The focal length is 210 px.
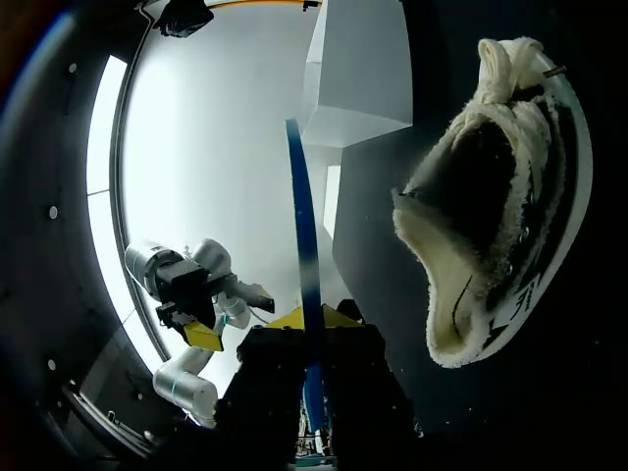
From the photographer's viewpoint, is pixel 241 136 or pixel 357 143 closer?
pixel 357 143

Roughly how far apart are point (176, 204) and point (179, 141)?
50.1cm

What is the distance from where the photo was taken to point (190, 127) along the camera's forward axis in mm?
1193

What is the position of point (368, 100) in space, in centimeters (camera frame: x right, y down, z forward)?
(7.0, -17.8, 22.9)

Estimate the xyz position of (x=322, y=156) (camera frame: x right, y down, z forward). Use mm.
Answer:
(45, -555, 1423)

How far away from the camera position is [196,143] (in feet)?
4.096

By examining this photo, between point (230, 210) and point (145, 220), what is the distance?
0.857 metres

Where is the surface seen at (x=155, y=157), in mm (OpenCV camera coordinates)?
(-1296, -614, 1214)

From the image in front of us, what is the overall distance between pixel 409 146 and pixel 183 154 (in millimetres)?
1582

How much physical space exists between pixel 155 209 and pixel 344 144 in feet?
5.423

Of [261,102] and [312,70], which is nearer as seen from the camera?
[312,70]

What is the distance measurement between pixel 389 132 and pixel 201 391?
720 mm

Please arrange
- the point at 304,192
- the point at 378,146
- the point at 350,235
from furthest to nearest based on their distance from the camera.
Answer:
1. the point at 350,235
2. the point at 378,146
3. the point at 304,192

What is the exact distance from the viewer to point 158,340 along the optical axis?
173.3 centimetres

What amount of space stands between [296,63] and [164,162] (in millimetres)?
1266

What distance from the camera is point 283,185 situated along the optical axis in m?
1.458

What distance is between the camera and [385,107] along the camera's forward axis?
0.235m

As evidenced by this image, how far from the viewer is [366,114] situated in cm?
23.9

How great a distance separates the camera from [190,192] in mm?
1366

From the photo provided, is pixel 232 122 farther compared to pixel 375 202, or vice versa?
pixel 232 122

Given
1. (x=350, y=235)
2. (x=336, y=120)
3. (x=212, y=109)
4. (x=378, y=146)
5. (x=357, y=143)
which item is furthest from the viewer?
(x=212, y=109)

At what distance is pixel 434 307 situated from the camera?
0.469ft

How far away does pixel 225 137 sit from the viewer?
1274 mm
